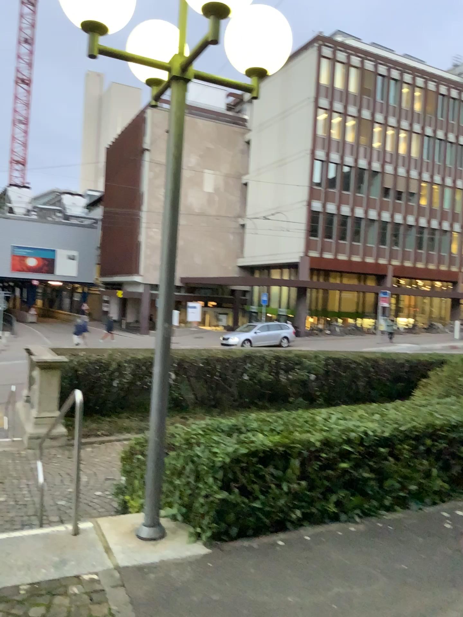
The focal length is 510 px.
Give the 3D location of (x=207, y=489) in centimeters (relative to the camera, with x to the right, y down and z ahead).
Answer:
(-17, 136, 371)

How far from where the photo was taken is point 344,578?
3199mm

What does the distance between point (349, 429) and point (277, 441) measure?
2.48 feet

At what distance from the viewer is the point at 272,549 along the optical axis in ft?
11.5

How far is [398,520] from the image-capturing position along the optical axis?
13.5 ft

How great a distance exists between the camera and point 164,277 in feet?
11.2

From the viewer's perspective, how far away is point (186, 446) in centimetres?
421

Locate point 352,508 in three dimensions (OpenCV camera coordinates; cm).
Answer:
(97, 165, 408)

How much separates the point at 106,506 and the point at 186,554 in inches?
36.5

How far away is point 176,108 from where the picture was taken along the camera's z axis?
11.7ft

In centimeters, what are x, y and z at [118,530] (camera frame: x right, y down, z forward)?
(-79, 160, 358)

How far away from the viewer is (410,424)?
4.55 metres

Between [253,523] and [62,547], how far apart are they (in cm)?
128

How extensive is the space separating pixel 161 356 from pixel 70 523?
1.38 m

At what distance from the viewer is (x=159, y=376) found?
346 centimetres

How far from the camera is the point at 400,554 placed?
3.59 meters
